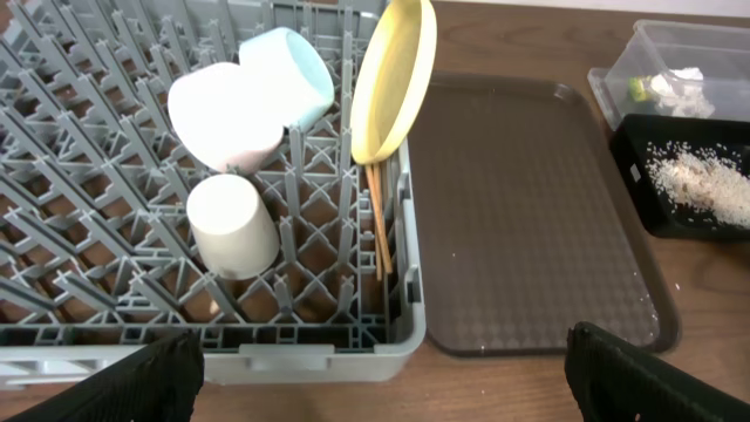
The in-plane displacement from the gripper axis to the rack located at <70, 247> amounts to 29.7 cm left and 12.0 cm down.
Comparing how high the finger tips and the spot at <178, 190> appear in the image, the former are lower.
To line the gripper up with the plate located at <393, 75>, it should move 1.7 cm right and 2.1 cm up.
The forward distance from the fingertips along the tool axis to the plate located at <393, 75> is 38.5 cm.
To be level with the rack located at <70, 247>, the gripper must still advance 24.0 cm.
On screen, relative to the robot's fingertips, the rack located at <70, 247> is higher.
